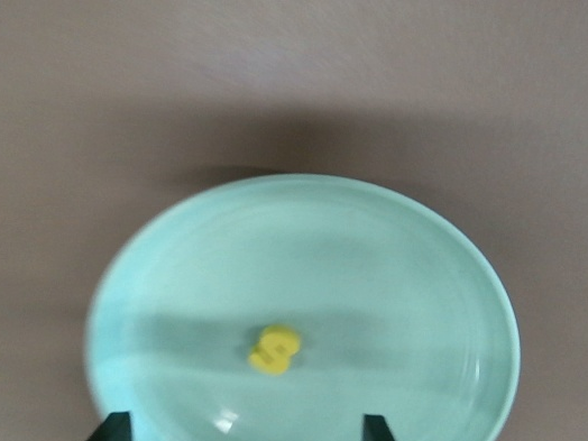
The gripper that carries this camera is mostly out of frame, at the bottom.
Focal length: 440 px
> Question for the scene: gripper goes 4.7 inches ahead in its facing direction — is the blue plate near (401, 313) still beyond it? Reply YES or NO.
NO.
> How big is the sideways gap from the hand to the blue plate, and which way? Tell me briefly.
For the blue plate: 2.8 inches to the right.
> What is the vertical displacement of the blue plate from the gripper axis in the tool frame? Answer in a sentence.
I'd say 1.3 inches up.
